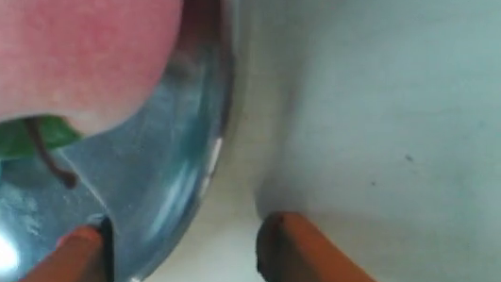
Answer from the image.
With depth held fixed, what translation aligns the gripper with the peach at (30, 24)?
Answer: left by 2.7 centimeters and up by 6.1 centimeters
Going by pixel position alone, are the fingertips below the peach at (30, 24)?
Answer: yes
